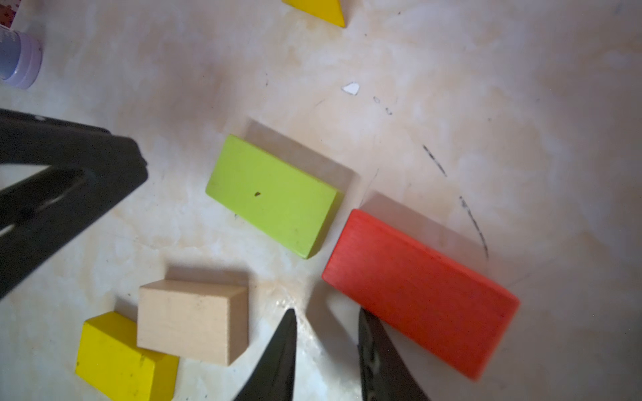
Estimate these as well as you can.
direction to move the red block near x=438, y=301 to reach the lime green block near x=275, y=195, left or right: left
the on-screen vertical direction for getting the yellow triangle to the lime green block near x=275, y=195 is down
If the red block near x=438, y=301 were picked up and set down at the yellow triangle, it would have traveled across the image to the left.
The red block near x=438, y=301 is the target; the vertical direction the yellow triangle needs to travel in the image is down.
